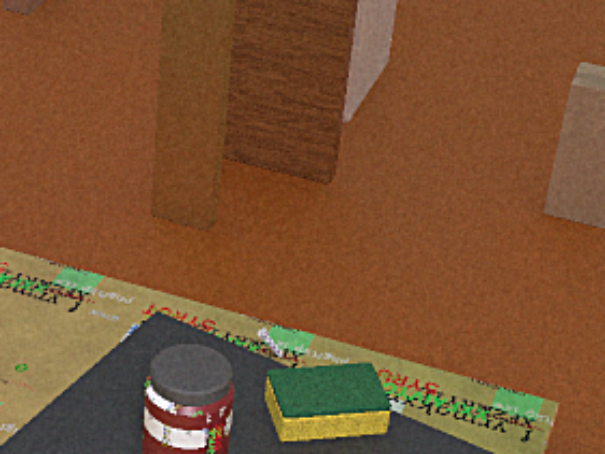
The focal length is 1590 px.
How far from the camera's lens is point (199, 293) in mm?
2622

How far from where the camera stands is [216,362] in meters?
1.227

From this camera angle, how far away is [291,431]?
1.384 m

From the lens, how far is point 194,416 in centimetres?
120.1

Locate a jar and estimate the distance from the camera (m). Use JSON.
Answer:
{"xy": [186, 440], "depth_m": 1.213}

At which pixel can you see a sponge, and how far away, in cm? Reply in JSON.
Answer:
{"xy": [328, 401], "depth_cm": 139.3}

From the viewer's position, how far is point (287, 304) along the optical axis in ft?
8.601
